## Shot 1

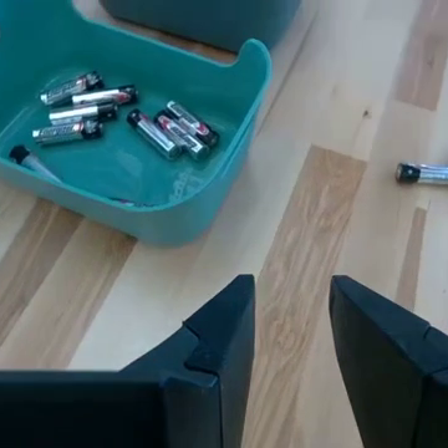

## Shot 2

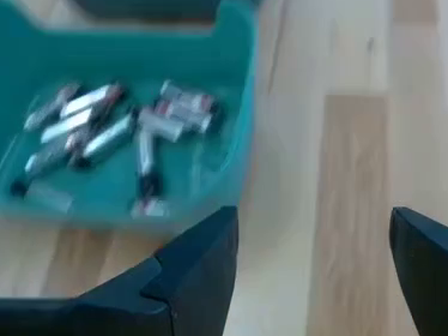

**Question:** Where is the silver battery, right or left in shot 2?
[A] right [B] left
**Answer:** B

